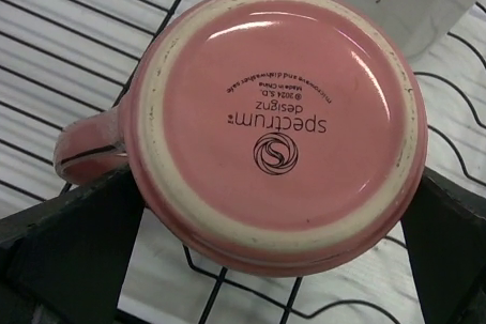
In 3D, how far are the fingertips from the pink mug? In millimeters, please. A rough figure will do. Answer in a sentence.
It's 47 mm.
